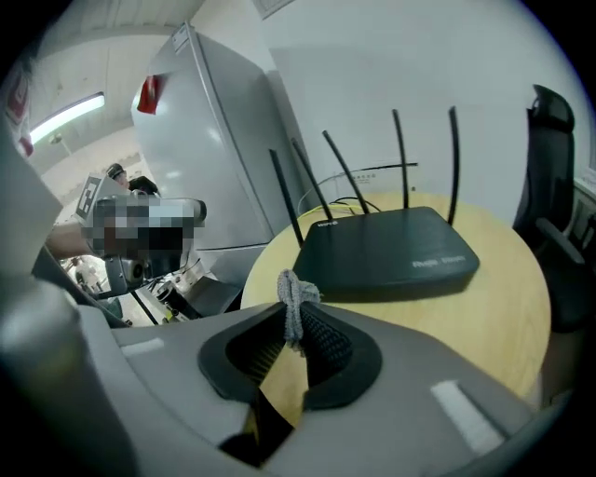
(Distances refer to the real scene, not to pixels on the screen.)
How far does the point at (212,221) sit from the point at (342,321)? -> The distance is about 531 mm.
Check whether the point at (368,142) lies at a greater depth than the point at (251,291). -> yes
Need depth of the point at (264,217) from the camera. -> 440 mm, roughly.
